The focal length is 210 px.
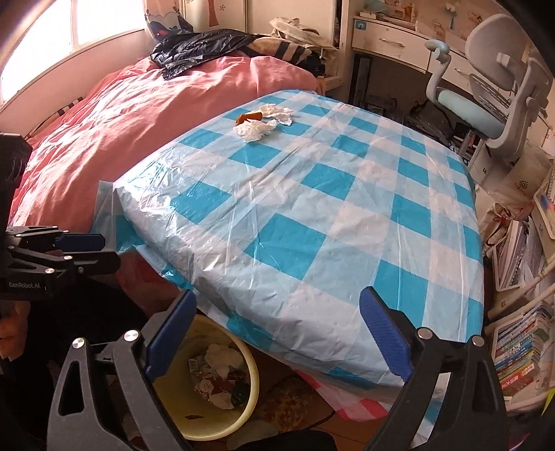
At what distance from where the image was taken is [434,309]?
140 millimetres

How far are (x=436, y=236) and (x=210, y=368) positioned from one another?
20.37 inches

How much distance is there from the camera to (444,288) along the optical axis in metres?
0.152

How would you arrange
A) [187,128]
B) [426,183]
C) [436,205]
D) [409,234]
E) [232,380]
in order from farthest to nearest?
1. [232,380]
2. [187,128]
3. [426,183]
4. [436,205]
5. [409,234]

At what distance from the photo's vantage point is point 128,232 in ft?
0.814

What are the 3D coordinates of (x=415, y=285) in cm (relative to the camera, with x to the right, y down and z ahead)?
(12.2, 4.6, 15.7)

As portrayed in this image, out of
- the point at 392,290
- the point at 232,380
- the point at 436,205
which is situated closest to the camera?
the point at 392,290

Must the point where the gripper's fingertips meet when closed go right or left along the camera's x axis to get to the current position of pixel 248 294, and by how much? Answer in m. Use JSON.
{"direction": "left", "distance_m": 0.023}

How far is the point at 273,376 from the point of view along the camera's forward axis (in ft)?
1.433

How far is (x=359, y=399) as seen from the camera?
204 mm

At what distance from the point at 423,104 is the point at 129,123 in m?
1.579

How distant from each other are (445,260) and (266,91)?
53.4 centimetres

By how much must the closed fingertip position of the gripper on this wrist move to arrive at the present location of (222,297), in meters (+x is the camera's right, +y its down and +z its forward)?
(-0.046, 0.016, 0.035)

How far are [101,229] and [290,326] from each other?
30.5 centimetres

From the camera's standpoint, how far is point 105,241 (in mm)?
247

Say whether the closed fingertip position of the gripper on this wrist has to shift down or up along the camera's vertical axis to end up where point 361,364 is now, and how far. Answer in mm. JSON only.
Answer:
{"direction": "down", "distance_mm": 57}

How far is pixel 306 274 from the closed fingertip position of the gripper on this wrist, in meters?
0.042

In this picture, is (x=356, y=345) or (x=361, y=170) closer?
(x=356, y=345)

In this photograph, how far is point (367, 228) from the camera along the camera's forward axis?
0.199 m

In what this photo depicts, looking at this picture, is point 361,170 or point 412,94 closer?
point 361,170

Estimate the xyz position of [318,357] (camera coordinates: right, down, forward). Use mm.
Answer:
(31, 92, 137)

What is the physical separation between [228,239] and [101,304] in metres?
0.301

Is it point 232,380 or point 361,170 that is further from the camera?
point 232,380

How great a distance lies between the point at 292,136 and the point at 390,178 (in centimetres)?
16.3

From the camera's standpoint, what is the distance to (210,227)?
0.193m

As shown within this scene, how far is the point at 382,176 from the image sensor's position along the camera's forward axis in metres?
0.257

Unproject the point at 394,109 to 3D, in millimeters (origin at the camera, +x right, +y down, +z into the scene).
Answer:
(783, -828, 1094)
